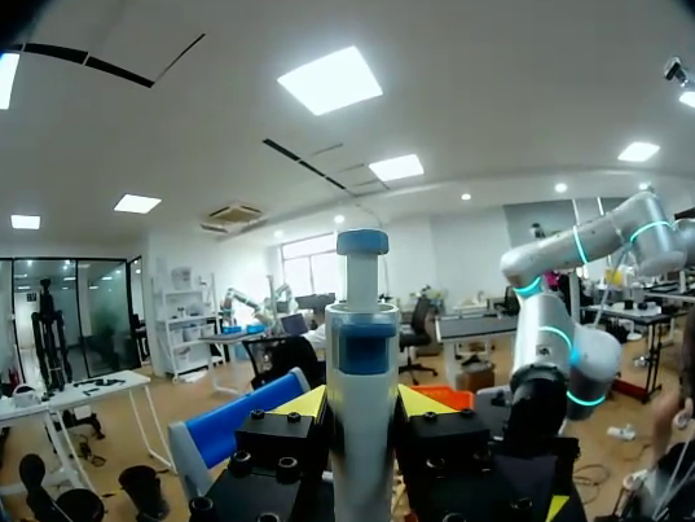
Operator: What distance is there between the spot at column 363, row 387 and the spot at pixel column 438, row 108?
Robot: 8.6 ft
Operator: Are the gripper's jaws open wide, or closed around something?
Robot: Closed around something
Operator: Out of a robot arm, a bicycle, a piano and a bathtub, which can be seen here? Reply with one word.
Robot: Arm
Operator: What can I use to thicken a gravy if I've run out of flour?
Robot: Cornstarch mixed with cold water
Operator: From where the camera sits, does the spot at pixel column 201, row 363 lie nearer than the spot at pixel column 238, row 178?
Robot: no
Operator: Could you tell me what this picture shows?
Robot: A gripper holds an upright white and blue cylindrical object in a bright workshop or lab, with a robot arm with glowing rings on the right and tables and chairs around the room.
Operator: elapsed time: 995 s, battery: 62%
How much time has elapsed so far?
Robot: The elapsed time is 995 seconds.
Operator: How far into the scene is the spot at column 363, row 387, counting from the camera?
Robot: 0.2 ft
